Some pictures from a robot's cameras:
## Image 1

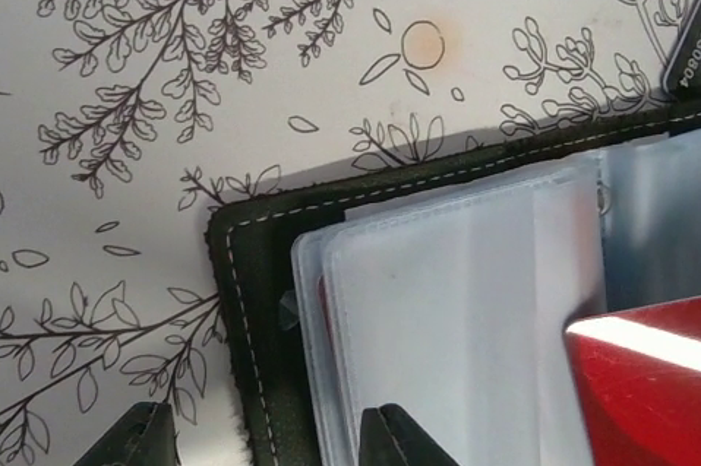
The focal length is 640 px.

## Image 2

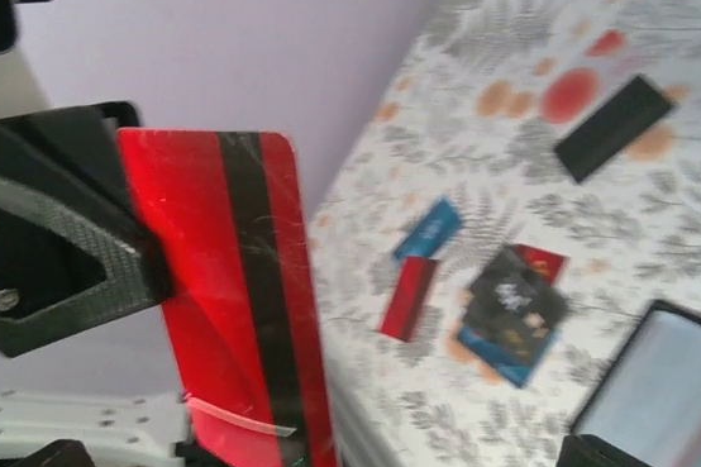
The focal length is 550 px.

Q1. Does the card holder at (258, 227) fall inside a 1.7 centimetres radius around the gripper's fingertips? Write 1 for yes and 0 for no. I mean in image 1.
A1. 0

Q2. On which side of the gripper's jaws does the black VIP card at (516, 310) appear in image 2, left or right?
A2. right

